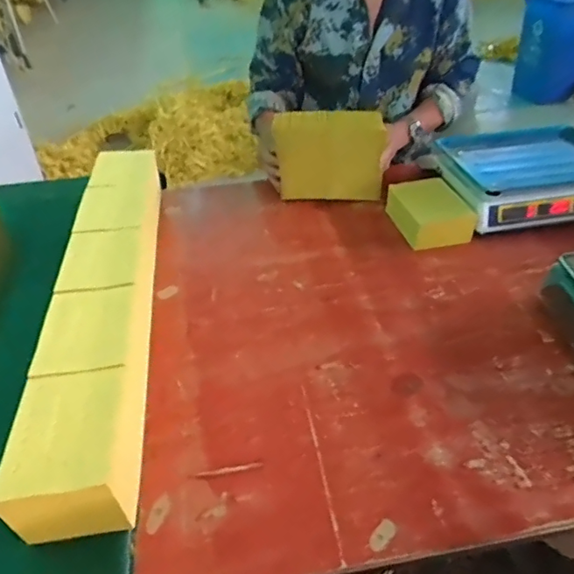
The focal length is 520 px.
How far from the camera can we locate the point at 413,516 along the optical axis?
23.52 inches

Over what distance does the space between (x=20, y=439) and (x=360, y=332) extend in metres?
0.50

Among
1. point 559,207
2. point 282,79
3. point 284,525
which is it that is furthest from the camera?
point 282,79

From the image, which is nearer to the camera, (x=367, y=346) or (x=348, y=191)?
(x=367, y=346)

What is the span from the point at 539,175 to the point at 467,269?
12.03 inches

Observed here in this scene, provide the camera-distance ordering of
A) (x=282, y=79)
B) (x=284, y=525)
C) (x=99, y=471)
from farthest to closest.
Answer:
(x=282, y=79) > (x=284, y=525) > (x=99, y=471)

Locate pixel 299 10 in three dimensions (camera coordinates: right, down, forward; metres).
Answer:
(0.029, -0.626, 1.174)

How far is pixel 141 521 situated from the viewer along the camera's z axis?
60.8cm

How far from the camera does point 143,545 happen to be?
58.3cm

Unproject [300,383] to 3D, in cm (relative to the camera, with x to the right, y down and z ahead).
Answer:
(2.0, 14.2, 76.3)

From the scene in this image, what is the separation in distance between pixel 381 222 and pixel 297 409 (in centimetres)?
51.1

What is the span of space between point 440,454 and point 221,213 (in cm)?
70.2

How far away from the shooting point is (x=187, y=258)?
3.328ft

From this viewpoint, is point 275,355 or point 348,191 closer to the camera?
point 275,355

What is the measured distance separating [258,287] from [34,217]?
25.20 inches

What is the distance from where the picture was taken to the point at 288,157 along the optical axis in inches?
43.54

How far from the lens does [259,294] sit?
0.91m

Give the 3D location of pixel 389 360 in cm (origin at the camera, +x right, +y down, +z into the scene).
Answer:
(15.6, 11.2, 78.8)

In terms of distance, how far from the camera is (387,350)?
2.636 ft

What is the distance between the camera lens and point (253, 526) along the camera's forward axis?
0.60 metres

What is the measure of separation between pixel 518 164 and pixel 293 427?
793 millimetres

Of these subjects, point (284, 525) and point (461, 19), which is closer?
point (284, 525)

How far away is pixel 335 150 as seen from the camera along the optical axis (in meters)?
1.08
